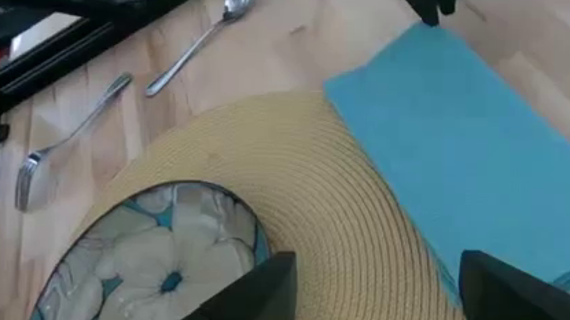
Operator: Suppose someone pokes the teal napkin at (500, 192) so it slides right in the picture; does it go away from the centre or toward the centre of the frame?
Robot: away from the centre
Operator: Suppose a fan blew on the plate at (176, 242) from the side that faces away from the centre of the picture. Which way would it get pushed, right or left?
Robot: right
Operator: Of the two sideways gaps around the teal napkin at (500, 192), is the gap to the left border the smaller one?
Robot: no
